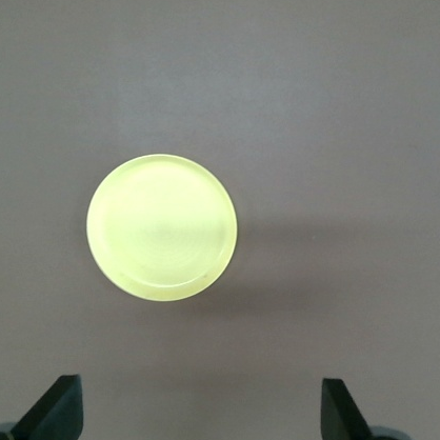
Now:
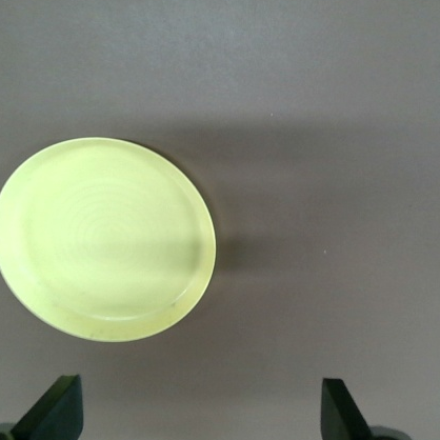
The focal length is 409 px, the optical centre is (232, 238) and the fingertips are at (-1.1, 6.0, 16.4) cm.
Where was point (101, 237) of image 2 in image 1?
[158, 225]
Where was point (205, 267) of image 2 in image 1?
[227, 250]
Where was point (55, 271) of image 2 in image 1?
[124, 249]
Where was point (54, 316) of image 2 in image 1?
[121, 281]
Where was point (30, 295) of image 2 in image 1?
[106, 264]
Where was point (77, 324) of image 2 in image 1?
[136, 288]
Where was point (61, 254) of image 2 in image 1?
[130, 237]
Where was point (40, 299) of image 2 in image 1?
[112, 268]
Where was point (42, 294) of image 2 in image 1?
[114, 265]
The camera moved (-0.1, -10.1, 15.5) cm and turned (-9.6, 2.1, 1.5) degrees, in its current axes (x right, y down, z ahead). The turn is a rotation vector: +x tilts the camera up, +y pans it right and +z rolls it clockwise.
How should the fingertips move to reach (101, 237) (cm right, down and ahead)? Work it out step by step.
Match in image 1: (158, 225)
Lens distortion: small
With the camera's turn undone = (158, 225) rotated by (9.6, -2.1, -1.5) degrees = (140, 157)
Shift in y = 157 − 237 = -80 px
Pixels from centre = 157 − 238 = -81 px
Depth = (focal length × move down − pixels from centre × move ahead) ÷ shift = (409 × (-10.1) − (-81) × 15.5) ÷ (-80) = (-4130.9 − (-1255.5)) ÷ (-80) = -2875.4 ÷ (-80) = 35.9 cm
Right of the camera = (x − centre x) × depth ÷ focal length = (101 − 232) × 35.9 ÷ 409 = -11.5 cm
Down from the camera = (y − centre y) × depth ÷ focal length = (237 − 238) × 35.9 ÷ 409 = -0.1 cm
From the fingertips = (right, down, depth) − fingertips = (-11.5, -0.1, 35.9) − (-1.1, 6.0, 16.4) = (-10.4, -6.1, 19.5) cm
Between the fingers? no
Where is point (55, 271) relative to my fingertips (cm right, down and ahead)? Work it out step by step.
Match in image 1: (124, 249)
Lens distortion: small
With the camera's turn undone = (124, 249) rotated by (9.6, -2.1, -1.5) degrees = (106, 183)
Shift in y = 183 − 271 = -88 px
Pixels from centre = 183 − 238 = -55 px
Depth = (focal length × move down − pixels from centre × move ahead) ÷ shift = (409 × (-10.1) − (-55) × 15.5) ÷ (-88) = (-4130.9 − (-852.5)) ÷ (-88) = -3278.4 ÷ (-88) = 37.3 cm
Right of the camera ≈ -16.3 cm
Down from the camera ≈ 3.0 cm
From the fingertips = (right, down, depth) − fingertips = (-16.3, 3.0, 37.3) − (-1.1, 6.0, 16.4) = (-15.2, -3.0, 20.9) cm
Between the fingers? no
